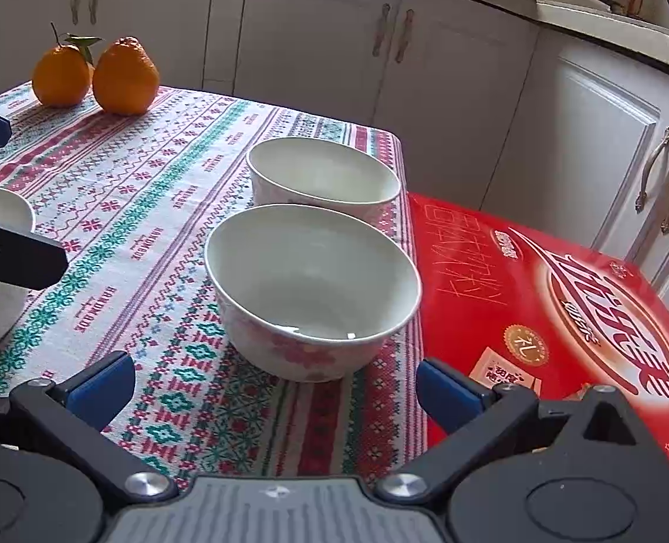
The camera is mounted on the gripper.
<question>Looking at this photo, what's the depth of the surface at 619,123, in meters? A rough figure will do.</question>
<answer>~0.62 meters</answer>
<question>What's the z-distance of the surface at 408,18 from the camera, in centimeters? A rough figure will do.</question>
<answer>~94 centimeters</answer>
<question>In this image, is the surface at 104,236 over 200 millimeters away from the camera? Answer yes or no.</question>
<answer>Yes</answer>
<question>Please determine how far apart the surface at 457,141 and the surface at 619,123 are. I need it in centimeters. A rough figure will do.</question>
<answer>~55 centimeters</answer>
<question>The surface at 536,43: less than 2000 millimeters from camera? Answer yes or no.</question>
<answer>Yes</answer>
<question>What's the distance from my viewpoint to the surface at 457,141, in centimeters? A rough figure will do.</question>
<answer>~113 centimeters</answer>
